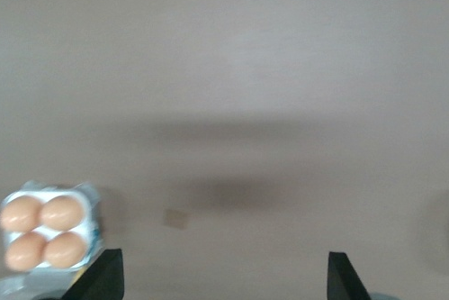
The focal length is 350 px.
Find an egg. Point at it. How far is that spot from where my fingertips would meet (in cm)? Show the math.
Where the fingertips would meet: pixel (228, 259), depth ≈ 16.4 cm
Egg: pixel (20, 213), depth ≈ 38.7 cm
Forward = object depth - fingertip depth = 38.7 - 16.4 = 22.3 cm
Right of the fingertips ≈ -24.9 cm
Down from the fingertips ≈ 3.2 cm
Distance = sqrt(forward^2 + right^2 + down^2) = sqrt(22.3^2 + (-24.9)^2 + 3.2^2) = 33.6 cm
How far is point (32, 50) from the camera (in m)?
0.421
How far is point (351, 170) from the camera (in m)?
0.438
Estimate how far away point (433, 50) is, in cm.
41.9
